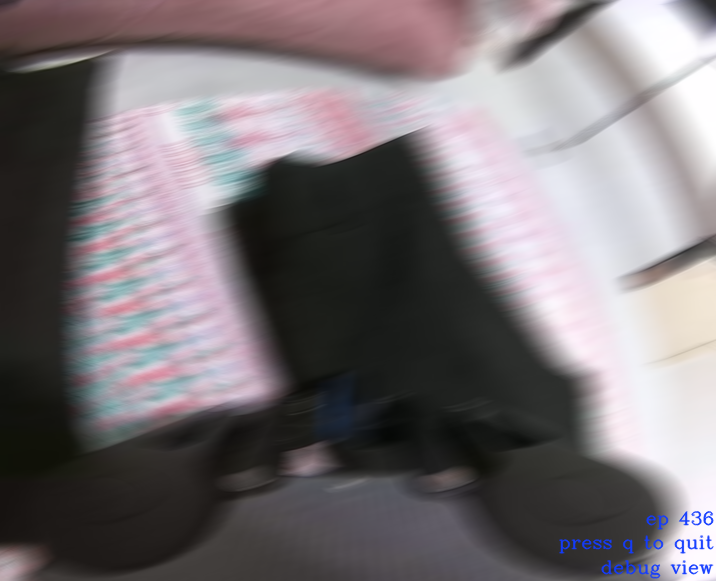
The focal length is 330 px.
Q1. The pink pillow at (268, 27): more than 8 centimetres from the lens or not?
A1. Yep.

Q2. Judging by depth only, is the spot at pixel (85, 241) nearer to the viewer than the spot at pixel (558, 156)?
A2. Yep.

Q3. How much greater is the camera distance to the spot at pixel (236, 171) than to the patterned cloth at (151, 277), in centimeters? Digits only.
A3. 4.6

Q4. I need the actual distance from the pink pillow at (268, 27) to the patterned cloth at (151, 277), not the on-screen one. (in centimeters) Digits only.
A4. 22.9

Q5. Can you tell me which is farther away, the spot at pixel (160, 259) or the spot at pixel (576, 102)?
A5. spot at pixel (576, 102)

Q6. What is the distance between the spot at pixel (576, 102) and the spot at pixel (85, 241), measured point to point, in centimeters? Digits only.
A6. 212.7

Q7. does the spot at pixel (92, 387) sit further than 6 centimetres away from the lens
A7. Yep.

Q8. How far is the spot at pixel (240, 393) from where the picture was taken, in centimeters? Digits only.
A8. 14.5

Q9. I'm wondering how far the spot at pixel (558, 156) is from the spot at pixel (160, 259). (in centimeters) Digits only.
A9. 100.3

